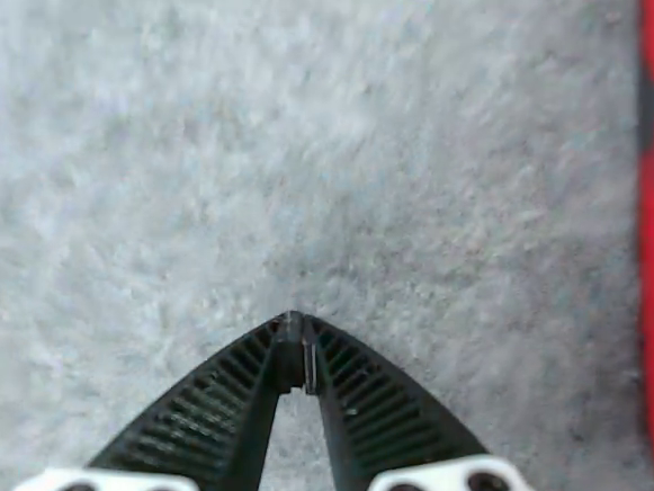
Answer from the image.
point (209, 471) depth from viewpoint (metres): 0.08
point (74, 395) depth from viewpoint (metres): 0.13
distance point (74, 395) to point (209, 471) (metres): 0.07
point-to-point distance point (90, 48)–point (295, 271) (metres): 0.07
